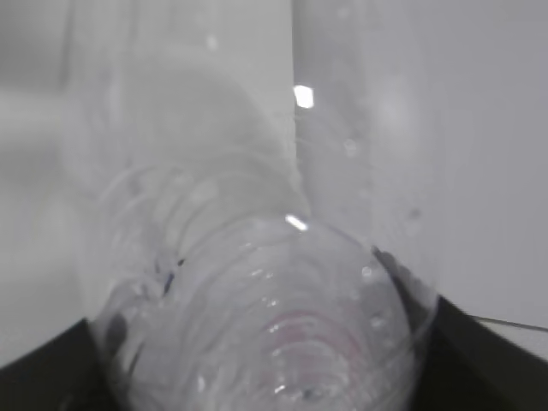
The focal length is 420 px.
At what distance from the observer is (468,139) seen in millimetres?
308

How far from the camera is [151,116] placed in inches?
10.61

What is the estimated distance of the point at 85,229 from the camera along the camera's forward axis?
241 millimetres

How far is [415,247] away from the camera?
32.4 centimetres

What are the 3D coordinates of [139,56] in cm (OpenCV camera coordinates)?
(-8.6, -8.5, 26.7)

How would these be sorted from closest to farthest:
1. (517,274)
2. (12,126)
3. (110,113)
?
(12,126), (110,113), (517,274)

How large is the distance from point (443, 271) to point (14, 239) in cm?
28.8

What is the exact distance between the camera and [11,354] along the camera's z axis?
204 millimetres

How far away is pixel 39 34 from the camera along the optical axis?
21.7 centimetres

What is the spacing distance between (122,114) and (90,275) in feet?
0.321

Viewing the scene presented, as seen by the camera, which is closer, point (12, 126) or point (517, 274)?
point (12, 126)

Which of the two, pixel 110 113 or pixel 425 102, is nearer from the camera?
pixel 110 113

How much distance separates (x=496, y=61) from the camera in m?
0.292

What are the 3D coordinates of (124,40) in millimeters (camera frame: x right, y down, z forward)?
(-93, -92, 260)

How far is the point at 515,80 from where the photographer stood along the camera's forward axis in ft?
0.939

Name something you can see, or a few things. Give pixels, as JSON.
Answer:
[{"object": "bottle", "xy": [258, 283]}]

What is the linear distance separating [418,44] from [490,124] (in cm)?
8.1

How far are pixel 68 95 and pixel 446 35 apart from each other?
259 mm
